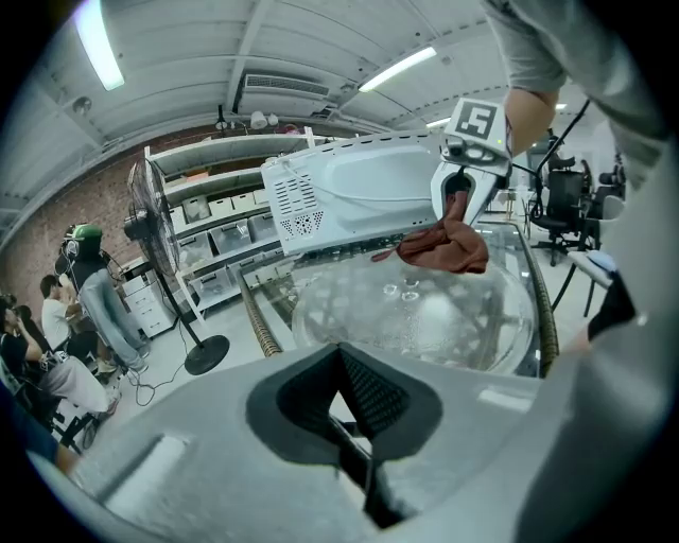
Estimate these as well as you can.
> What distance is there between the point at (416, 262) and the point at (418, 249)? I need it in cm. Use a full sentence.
The distance of the point at (416, 262) from the point at (418, 249) is about 1.8 centimeters.
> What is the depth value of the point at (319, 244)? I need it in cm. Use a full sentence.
The camera sees the point at (319, 244) at a depth of 40.3 centimeters.
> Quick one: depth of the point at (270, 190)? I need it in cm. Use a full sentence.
The range from the camera to the point at (270, 190) is 35.6 centimeters.
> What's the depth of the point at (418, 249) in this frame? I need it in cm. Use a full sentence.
The picture puts the point at (418, 249) at a depth of 20.9 centimeters.
